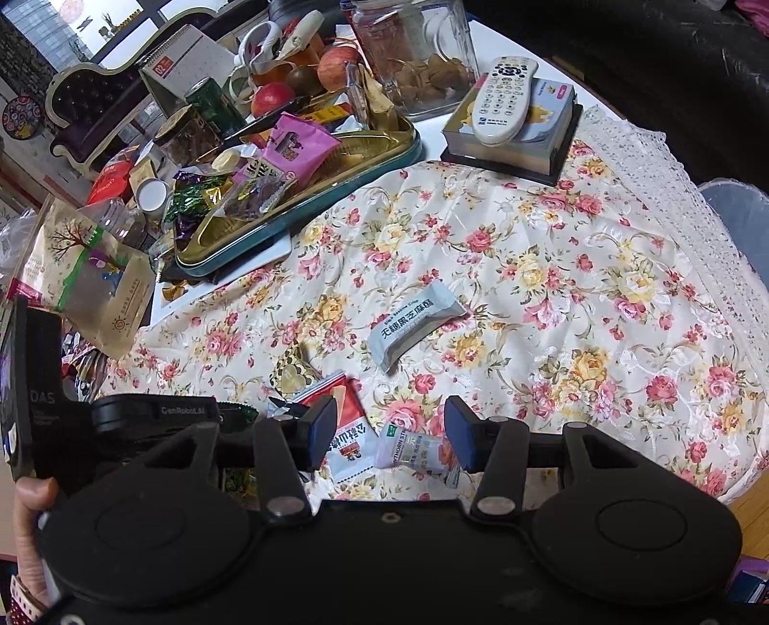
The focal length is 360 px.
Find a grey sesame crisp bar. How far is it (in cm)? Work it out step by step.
Location: (414, 327)
Edges: (373, 359), (453, 293)
Size in pixels = √((453 - 373)² + (359 - 293)²) = 104 px
Actual size ≈ 8.1 cm
Depth = focal length · actual size / size in pixels = 360 · 8.1 / 104 = 28.0 cm
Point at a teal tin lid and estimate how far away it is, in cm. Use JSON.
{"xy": [298, 217], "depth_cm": 34.7}
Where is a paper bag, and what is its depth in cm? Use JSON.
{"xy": [96, 289], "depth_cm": 36.0}
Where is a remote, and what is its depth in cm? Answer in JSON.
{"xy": [502, 99], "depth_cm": 28.5}
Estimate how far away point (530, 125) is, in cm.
29.0
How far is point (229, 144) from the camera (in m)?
0.38
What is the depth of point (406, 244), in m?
0.32
